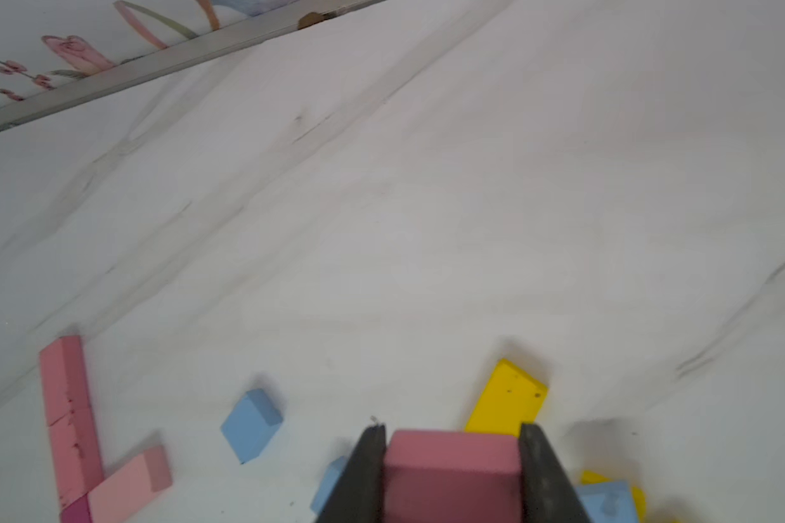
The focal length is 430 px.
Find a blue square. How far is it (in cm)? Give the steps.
Location: (253, 422)
Edges: (231, 411), (269, 440)
Span in pixels = sqrt((269 - 231)**2 + (440 - 411)**2) = 48 px
True span ~ 3.3 cm
Distance from the camera = focal length * true span / span in pixels = 430 * 3.3 / 48 = 29.6 cm
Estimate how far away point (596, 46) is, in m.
0.273
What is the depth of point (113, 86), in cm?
44.3
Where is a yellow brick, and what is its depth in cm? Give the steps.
Location: (515, 393)
Edges: (482, 393), (533, 420)
Span in pixels = sqrt((533 - 482)**2 + (420 - 393)**2) = 58 px
True span ~ 3.0 cm
Distance from the camera = focal length * true span / span in pixels = 430 * 3.0 / 58 = 22.2 cm
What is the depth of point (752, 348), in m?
0.216
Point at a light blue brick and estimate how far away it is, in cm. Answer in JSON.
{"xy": [608, 501], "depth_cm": 19.6}
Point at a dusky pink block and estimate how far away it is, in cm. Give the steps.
Location: (451, 509)
Edges: (383, 519), (521, 520)
Span in pixels = sqrt((521 - 383)**2 + (520 - 519)**2) = 138 px
True span ~ 2.5 cm
Distance from the camera = focal length * true span / span in pixels = 430 * 2.5 / 138 = 7.8 cm
